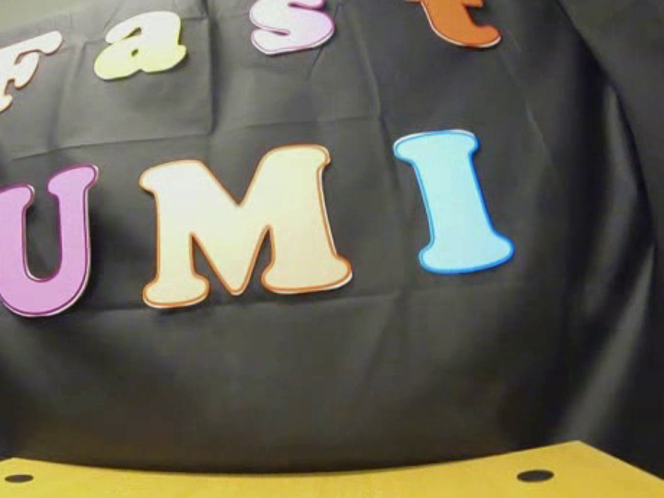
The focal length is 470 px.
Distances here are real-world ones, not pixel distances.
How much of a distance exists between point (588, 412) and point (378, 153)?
74.2 centimetres

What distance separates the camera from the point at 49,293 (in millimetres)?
885

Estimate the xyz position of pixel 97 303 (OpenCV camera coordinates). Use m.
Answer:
(-0.484, 0.122, 0.879)

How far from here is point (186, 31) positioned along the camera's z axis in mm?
1052

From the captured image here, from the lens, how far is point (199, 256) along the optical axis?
0.898 metres

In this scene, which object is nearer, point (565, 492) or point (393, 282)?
point (565, 492)

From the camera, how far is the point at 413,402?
0.819 metres

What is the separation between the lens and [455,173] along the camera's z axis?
36.47 inches

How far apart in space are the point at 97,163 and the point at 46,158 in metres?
0.159

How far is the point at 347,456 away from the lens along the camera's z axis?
795mm

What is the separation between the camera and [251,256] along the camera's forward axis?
894mm

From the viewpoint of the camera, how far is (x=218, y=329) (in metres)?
0.861

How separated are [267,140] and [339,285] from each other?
0.377 m

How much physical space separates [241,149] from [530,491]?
2.848 ft

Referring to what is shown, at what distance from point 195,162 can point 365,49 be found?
0.514 meters

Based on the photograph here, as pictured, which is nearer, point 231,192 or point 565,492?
point 565,492

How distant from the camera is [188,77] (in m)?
1.012

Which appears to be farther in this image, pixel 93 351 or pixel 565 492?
pixel 93 351

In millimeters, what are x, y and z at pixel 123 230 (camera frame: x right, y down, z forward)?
(-434, -53, 916)

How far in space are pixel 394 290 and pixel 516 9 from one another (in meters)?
0.968

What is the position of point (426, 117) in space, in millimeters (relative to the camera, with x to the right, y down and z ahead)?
(216, -329, 986)
